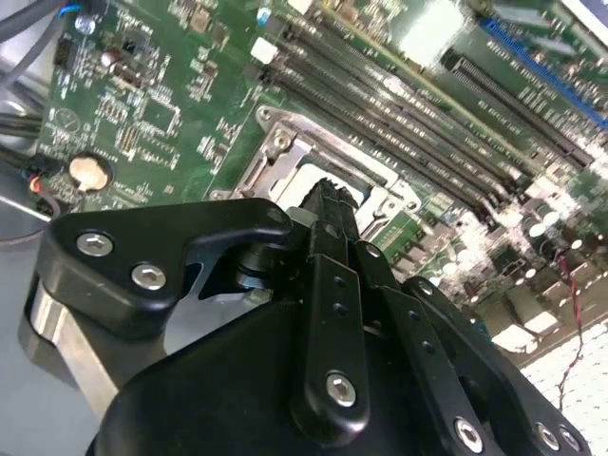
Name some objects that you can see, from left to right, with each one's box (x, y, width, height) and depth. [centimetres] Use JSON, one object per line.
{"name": "black cable", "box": [0, 13, 63, 80], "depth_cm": 17.8}
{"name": "black cable", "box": [0, 186, 62, 62], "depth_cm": 19.8}
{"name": "black cable", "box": [0, 113, 42, 16], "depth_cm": 20.4}
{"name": "red wire", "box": [29, 176, 12, 18], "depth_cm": 19.1}
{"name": "green motherboard", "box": [39, 0, 569, 296], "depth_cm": 18.1}
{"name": "black memory slot", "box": [269, 66, 226, 160], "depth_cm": 18.1}
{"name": "black memory slot", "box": [269, 18, 252, 176], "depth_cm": 16.2}
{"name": "black memory slot", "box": [279, 45, 225, 163], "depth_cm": 17.1}
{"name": "black memory slot", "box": [442, 50, 151, 121], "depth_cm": 16.5}
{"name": "red wire", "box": [558, 258, 25, 153], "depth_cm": 21.7}

